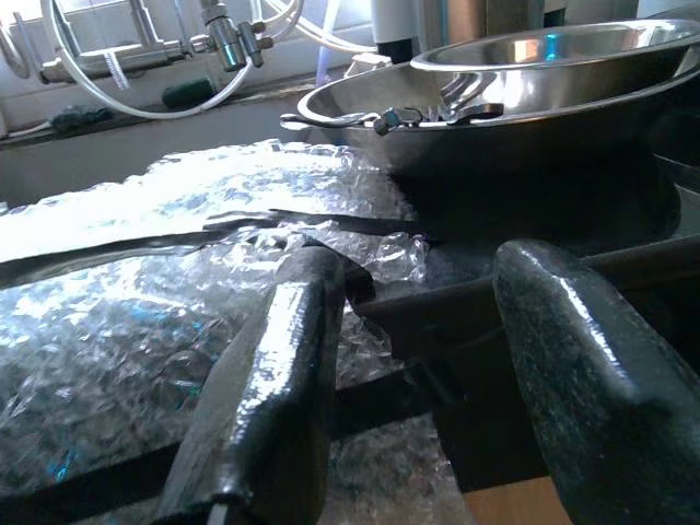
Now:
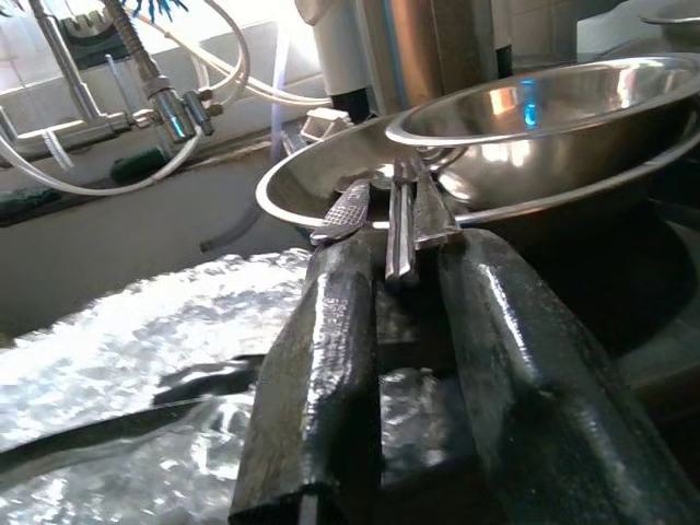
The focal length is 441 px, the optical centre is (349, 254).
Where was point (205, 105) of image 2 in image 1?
[257, 37]
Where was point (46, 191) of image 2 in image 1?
[102, 110]
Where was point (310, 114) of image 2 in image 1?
[355, 58]
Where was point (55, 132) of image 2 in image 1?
[115, 53]
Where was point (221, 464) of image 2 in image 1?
[251, 262]
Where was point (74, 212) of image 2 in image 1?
[127, 131]
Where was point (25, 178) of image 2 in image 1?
[85, 95]
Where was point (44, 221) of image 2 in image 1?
[98, 137]
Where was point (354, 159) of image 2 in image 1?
[389, 94]
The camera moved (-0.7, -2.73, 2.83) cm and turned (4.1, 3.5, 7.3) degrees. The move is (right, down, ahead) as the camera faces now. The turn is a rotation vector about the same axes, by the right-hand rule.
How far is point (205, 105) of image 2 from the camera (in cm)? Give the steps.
In image 1: (257, 37)
Lens distortion: small
Corrected for the turn = (257, 37) rotated by (-4.1, -3.5, -7.3) degrees = (207, 86)
Shift in y = 86 - 105 = -19 px
Pixels from centre = 86 - 254 = -168 px
Depth = (focal length × move down - pixels from centre × move ahead) / shift = (441 × (-2.73) - (-168) × 2.83) / (-19) = (-1203.93 - (-475.44)) / (-19) = -728.49 / (-19) = 38.3 cm
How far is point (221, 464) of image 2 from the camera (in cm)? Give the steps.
In image 1: (251, 262)
Lens distortion: small
Corrected for the turn = (251, 262) rotated by (-4.1, -3.5, -7.3) degrees = (226, 308)
Shift in y = 308 - 464 = -156 px
Pixels from centre = 308 - 254 = 54 px
Depth = (focal length × move down - pixels from centre × move ahead) / shift = (441 × (-2.73) - 54 × 2.83) / (-156) = (-1203.93 - 152.82) / (-156) = -1356.75 / (-156) = 8.7 cm
